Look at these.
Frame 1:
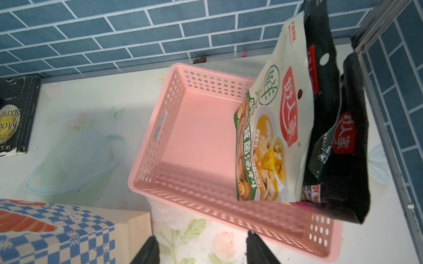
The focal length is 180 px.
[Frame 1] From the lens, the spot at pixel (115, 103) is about 464 millimetres away.
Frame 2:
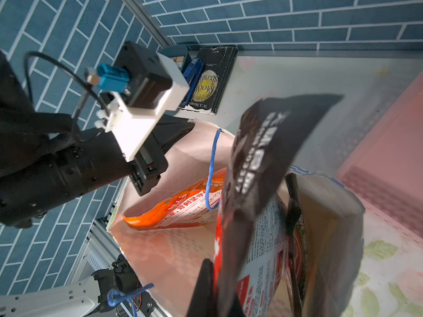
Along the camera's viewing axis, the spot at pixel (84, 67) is 547 millimetres out.
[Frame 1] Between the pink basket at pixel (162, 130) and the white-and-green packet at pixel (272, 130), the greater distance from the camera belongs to the pink basket.
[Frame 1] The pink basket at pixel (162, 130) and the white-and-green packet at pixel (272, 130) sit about 234 millimetres from each other.
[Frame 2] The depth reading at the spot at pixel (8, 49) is 420 millimetres.
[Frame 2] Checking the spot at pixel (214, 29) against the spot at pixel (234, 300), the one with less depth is the spot at pixel (234, 300).
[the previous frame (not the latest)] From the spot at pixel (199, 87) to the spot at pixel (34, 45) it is 431 millimetres.
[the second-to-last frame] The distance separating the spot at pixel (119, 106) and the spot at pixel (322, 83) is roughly 457 millimetres.
